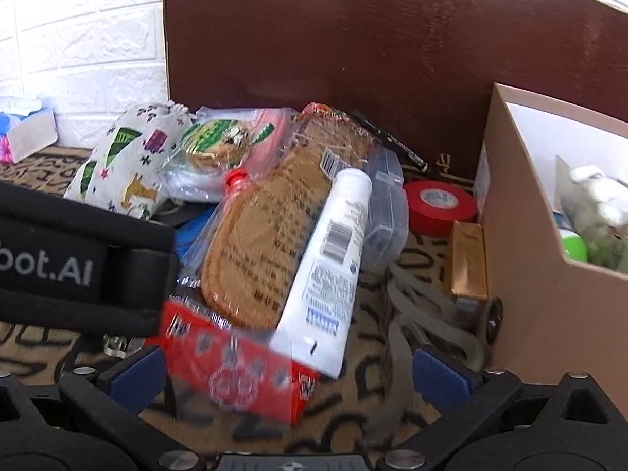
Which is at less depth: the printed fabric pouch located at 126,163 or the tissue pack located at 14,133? The printed fabric pouch.
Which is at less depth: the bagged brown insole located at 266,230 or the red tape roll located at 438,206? The bagged brown insole.
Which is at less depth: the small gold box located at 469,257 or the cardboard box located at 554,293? The cardboard box.
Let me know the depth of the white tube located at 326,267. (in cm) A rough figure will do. Roughly 22 centimetres.
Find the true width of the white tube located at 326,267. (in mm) Roughly 37 millimetres.
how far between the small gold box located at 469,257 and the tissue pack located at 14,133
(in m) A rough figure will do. Roughly 0.59 metres.
